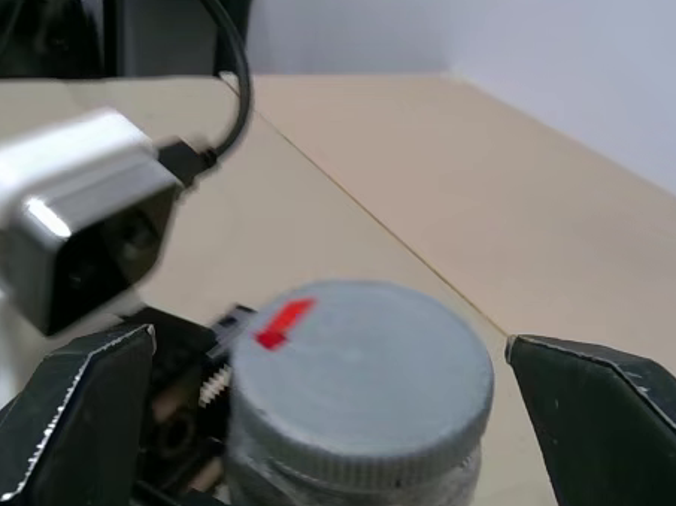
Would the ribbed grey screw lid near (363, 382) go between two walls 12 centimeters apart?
yes
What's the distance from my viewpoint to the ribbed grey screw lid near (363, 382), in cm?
10.8 centimeters
